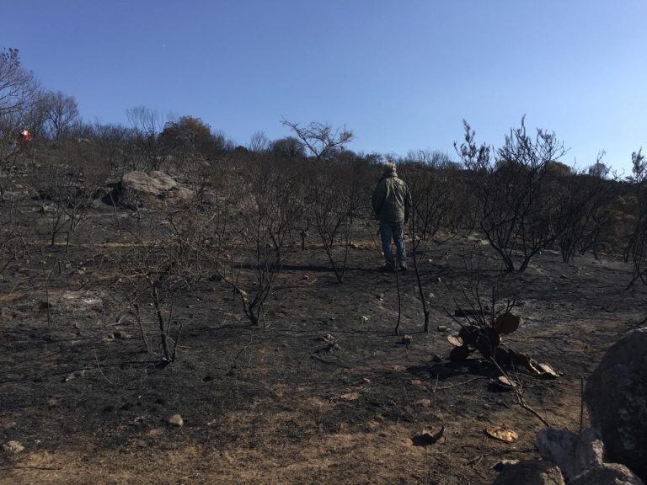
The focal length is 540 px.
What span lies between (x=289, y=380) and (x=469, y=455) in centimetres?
133

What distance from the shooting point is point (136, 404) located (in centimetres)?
309

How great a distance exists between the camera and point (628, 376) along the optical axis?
2160mm

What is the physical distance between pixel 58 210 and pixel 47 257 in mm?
2424

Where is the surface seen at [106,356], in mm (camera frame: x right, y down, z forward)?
(-1539, 810, 3803)

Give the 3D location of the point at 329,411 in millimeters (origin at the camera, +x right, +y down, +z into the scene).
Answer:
(37, 987, 3133)

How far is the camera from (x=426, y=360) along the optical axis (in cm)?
407

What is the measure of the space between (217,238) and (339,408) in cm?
304

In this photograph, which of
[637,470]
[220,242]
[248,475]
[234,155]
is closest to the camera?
[637,470]

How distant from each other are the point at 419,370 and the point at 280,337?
4.01ft

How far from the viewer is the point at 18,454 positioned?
260cm

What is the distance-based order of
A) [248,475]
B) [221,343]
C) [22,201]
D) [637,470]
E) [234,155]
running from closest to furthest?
[637,470] < [248,475] < [221,343] < [22,201] < [234,155]

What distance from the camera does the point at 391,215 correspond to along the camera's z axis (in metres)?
7.34

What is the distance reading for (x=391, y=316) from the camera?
5496mm

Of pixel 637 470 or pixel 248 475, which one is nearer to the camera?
pixel 637 470

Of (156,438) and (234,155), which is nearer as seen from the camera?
(156,438)

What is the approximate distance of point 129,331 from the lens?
4.45 m

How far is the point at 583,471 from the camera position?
1933 mm

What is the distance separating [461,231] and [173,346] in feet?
30.6

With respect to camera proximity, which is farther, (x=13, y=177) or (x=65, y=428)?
(x=13, y=177)

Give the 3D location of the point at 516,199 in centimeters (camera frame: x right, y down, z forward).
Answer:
(302, -68, 838)

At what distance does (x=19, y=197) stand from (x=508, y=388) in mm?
11529

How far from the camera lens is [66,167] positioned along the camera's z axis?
14.0 meters
